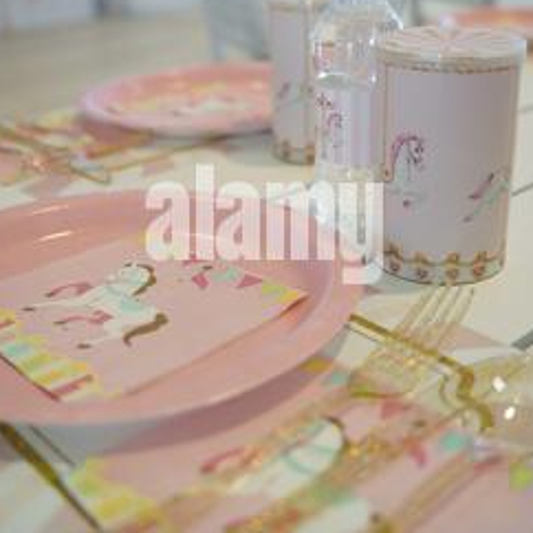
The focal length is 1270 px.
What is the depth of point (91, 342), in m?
0.548
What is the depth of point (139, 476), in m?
0.482
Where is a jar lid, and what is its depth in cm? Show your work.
Location: (452, 49)
Endpoints: (377, 47), (525, 51)
Apparent span = sqrt((525 - 377)^2 + (51 - 47)^2) = 148 px
Actual span: about 6.6 cm
Depth = focal length * actual span / apparent span = 1270 * 6.6 / 148 = 56.6 cm
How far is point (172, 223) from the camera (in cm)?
65.5
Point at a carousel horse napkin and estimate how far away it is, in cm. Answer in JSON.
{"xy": [117, 316], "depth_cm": 57.0}
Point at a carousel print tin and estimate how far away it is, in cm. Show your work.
Location: (448, 150)
Endpoints: (441, 283), (452, 29)
Apparent span = sqrt((452 - 441)^2 + (283 - 29)^2) = 254 px
Actual span: about 11.5 cm
Depth = focal length * actual span / apparent span = 1270 * 11.5 / 254 = 57.5 cm
